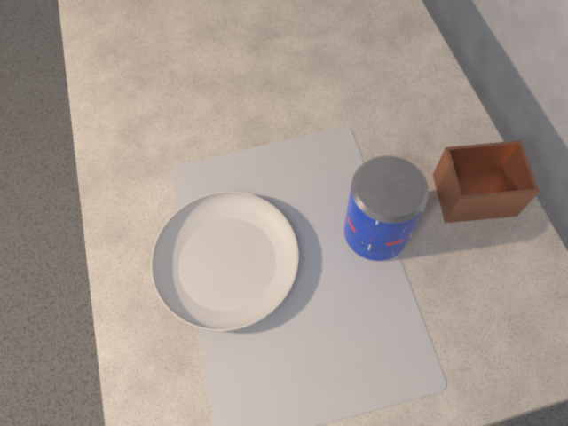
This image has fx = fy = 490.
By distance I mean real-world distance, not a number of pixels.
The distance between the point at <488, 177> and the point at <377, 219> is 21.3 cm.
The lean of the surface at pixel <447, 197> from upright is 0°.
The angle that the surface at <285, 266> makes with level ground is 25°.
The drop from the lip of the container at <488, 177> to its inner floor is 5.7 cm.
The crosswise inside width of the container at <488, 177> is 5.8 cm.
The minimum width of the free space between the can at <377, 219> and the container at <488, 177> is 4.4 cm.
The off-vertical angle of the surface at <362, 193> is 89°.
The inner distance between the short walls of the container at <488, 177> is 7.7 cm.
